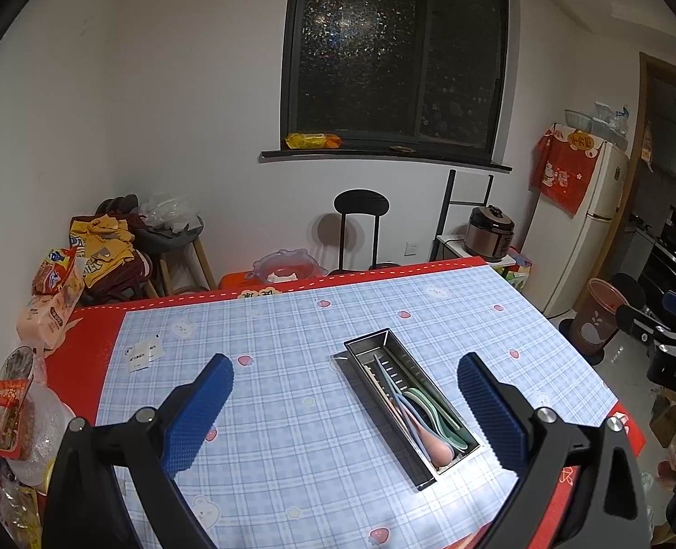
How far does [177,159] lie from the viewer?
3.359 feet

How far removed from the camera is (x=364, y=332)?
567mm

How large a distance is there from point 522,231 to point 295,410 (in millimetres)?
2299

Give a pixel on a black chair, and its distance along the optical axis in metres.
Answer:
[362,202], 1.228 metres

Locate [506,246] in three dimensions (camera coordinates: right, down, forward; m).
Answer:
(0.951, -0.162, 1.385)

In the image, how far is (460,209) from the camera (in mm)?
1645

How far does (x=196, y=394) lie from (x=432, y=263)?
80.1 cm

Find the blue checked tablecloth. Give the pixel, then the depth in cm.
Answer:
(278, 351), 51.0 cm

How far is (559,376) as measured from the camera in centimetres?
44.8

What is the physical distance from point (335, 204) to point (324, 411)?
991mm

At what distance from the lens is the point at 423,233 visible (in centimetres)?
167.4

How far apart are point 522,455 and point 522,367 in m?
0.565

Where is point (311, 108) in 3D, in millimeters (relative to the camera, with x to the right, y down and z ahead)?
(-130, -797, 1185)

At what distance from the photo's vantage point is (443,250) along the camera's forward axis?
167.4 cm

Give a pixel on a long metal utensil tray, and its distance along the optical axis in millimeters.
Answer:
(391, 351), 514 millimeters

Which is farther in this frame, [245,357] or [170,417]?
[245,357]

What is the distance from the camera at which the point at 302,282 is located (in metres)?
0.699

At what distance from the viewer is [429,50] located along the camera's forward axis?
1123mm

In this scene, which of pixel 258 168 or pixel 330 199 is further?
pixel 330 199

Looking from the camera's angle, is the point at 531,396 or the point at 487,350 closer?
the point at 531,396
